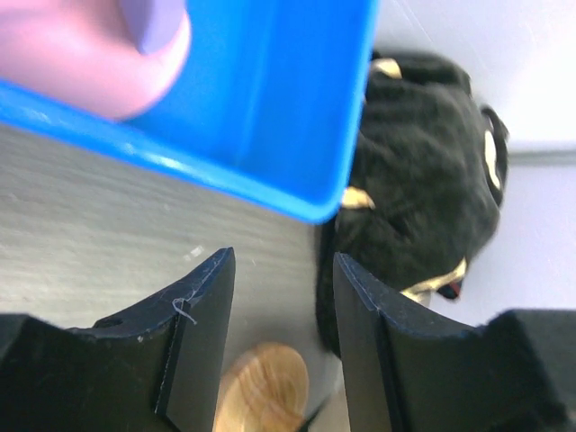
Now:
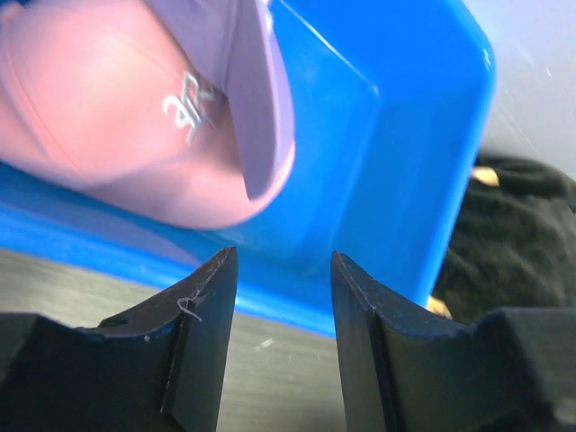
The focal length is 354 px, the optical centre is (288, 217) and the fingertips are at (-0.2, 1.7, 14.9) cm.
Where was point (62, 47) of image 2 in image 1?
out of view
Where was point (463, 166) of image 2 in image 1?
[363, 45]
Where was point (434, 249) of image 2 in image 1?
[345, 133]
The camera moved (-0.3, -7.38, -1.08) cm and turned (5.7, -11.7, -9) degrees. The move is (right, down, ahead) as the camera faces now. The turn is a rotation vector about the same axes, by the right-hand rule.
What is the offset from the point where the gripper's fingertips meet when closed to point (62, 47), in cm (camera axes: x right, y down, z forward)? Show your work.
Same point in image 1: out of view, so can't triangulate
Depth ≈ 18.0 cm
Right of the camera ≈ -11.7 cm
Down from the camera ≈ -8.8 cm
From the fingertips = (right, down, depth) − fingertips = (-11.7, -8.8, 18.0) − (-0.2, 1.7, 14.9) = (-11.5, -10.5, 3.1) cm
Is that point where the fingertips would close? no
